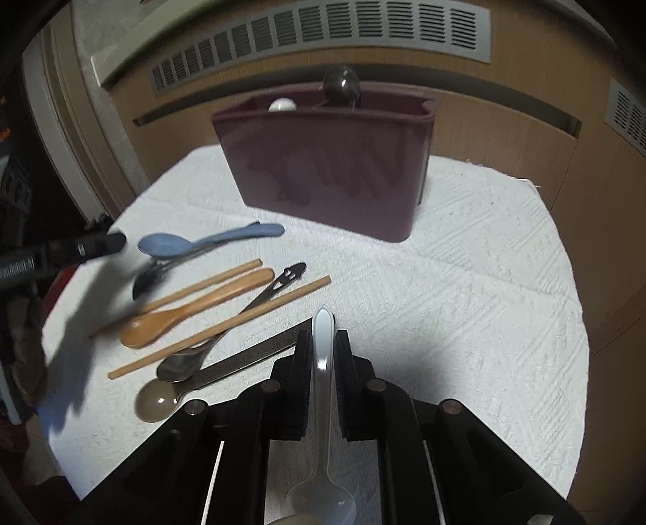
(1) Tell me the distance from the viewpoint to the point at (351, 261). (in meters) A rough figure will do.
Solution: 0.19 m
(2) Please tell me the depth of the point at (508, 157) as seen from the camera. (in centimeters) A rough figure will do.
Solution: 24 cm
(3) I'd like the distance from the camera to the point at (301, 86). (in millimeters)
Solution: 279 mm
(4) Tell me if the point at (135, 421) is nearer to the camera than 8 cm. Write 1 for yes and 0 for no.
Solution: 0
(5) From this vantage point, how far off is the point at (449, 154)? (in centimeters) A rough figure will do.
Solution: 28 cm
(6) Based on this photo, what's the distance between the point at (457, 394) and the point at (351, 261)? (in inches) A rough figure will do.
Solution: 5 in
